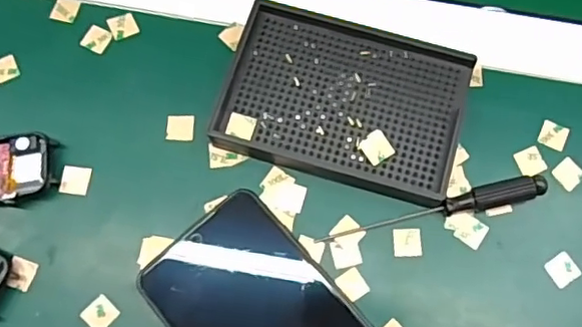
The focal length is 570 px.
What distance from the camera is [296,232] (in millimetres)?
324

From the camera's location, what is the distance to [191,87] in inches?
14.02

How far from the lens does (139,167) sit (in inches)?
13.56

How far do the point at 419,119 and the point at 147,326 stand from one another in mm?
187

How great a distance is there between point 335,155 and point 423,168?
0.050 meters

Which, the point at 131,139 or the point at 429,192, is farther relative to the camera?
the point at 131,139

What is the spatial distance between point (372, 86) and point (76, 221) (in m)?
0.185

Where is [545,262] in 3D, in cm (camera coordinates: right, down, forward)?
(14.4, 5.5, 31.2)

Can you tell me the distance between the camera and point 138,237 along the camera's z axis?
33.3 centimetres

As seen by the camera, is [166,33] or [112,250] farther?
[166,33]

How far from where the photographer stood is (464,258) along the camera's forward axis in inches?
12.44

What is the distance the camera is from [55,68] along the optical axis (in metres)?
0.367

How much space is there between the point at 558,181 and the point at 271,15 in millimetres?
197

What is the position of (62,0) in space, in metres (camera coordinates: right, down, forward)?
(-0.144, -0.104, 0.378)

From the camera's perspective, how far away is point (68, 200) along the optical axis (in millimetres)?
343

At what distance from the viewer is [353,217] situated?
1.069 feet

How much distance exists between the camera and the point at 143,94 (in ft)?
1.183

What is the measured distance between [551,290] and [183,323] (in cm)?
19.9

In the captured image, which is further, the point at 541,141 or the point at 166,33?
the point at 166,33

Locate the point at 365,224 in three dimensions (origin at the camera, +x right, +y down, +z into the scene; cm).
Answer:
(4.3, 3.4, 32.5)

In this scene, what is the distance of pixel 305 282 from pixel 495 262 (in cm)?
10.7
